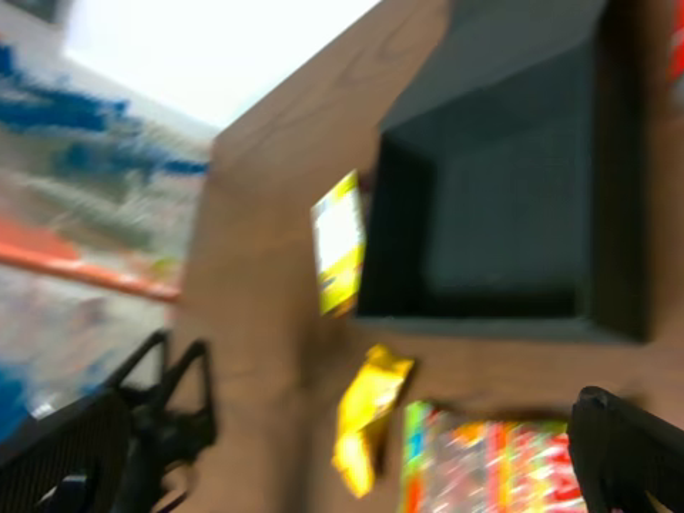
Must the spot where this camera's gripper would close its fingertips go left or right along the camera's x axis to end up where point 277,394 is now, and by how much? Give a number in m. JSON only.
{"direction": "left", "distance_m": 0.083}

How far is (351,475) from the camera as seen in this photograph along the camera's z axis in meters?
0.434

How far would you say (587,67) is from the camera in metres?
0.270

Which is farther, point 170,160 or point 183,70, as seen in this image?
point 170,160

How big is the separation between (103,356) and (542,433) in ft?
2.934

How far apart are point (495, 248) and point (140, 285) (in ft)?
2.719

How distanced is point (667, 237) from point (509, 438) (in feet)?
0.535

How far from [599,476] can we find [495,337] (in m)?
0.273

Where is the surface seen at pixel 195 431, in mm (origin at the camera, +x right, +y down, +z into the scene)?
(-120, 143, 378)

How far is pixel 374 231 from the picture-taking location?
0.416 m

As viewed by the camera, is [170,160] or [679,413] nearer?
[679,413]

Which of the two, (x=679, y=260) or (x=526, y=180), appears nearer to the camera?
(x=679, y=260)

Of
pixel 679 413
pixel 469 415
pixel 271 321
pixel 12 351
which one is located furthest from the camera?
pixel 12 351

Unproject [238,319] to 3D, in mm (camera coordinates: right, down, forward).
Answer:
(-165, 101, 740)

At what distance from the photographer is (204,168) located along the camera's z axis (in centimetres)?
109.7

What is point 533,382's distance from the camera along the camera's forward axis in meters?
0.334

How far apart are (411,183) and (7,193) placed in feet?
2.680

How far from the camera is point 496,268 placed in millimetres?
379

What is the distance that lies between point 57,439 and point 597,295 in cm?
24.9

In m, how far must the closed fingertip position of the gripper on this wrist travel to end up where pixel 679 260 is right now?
0.280

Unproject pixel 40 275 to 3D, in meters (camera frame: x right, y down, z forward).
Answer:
(-0.582, 0.037, 0.887)

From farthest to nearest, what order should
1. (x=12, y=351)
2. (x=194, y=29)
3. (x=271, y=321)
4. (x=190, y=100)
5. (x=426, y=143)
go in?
(x=190, y=100), (x=12, y=351), (x=194, y=29), (x=271, y=321), (x=426, y=143)

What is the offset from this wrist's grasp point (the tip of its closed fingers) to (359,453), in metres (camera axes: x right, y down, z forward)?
(0.016, 0.143, 0.322)

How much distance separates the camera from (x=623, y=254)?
0.901ft

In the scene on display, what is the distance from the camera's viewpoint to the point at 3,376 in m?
0.838

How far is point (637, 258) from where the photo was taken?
0.953 feet

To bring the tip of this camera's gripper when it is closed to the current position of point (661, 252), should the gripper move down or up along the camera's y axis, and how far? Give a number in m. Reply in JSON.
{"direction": "up", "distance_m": 0.037}
